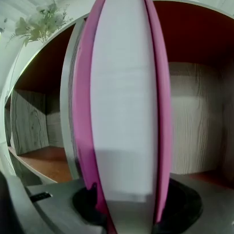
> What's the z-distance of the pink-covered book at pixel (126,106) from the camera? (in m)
Estimated at 0.051 m.
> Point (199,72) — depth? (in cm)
Close to 12.8 cm.
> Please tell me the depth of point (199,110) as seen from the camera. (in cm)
The camera is 12.9 cm from point (199,110).
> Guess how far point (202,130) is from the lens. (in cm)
Looks like 12.5 cm.
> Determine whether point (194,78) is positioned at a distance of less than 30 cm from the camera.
Yes
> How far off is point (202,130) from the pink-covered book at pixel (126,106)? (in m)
About 0.191 m apart.
